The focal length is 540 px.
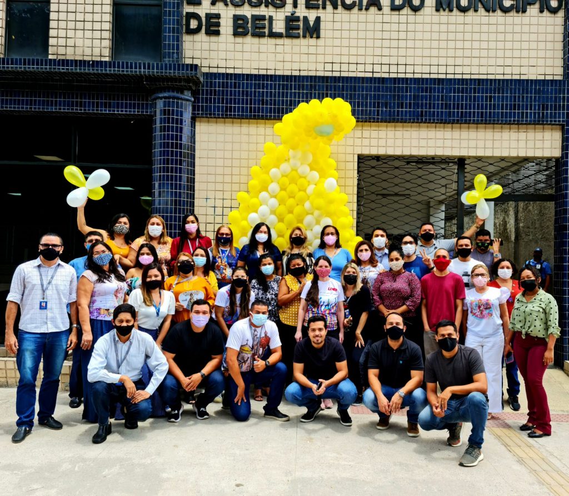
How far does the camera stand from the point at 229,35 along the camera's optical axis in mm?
7688

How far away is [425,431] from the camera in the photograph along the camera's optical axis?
16.3 ft

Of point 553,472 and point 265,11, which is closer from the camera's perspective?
point 553,472

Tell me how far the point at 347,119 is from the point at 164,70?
103 inches

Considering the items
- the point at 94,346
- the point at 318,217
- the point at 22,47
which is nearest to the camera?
the point at 94,346

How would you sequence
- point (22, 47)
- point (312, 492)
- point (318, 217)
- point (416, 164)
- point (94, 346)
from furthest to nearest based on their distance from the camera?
point (416, 164) > point (22, 47) > point (318, 217) > point (94, 346) > point (312, 492)

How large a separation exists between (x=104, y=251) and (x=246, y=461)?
7.71ft

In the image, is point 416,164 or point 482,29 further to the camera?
point 416,164

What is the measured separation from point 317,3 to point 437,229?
812cm

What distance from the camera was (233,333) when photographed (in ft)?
17.5

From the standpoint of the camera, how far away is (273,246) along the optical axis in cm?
618

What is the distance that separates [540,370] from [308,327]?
228 centimetres

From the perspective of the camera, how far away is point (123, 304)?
492cm

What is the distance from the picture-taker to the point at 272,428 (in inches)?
200

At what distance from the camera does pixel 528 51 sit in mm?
7730

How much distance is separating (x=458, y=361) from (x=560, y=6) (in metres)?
5.86

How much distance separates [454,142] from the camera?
303 inches

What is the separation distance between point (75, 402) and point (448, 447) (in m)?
3.75

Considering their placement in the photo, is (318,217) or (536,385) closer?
(536,385)

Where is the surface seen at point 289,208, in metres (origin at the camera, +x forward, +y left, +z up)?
(6.52, -0.06, 0.48)

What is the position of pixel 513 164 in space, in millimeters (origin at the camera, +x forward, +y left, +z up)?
(8531, -3625, 1323)

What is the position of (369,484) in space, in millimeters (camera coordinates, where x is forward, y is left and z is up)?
(3914, -615, -1716)

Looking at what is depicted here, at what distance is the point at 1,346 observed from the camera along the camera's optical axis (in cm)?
748
